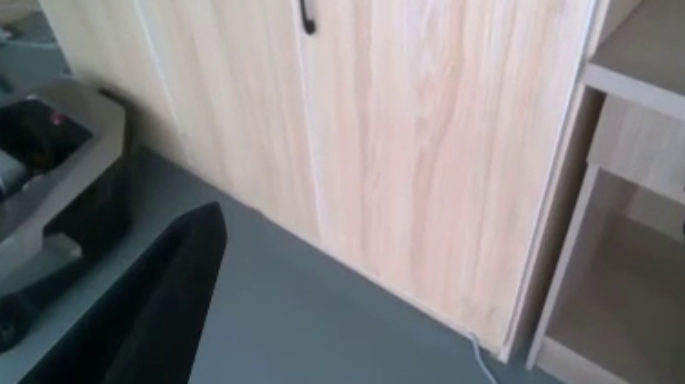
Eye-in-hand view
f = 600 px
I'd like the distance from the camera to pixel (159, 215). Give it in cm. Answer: around 137.3 cm
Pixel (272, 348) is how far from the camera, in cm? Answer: around 114.9 cm
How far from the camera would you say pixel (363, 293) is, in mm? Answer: around 1218 mm
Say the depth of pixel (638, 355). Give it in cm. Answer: around 97.2 cm
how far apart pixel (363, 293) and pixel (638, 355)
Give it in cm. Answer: around 53.5 cm
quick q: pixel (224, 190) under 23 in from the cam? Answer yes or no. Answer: no
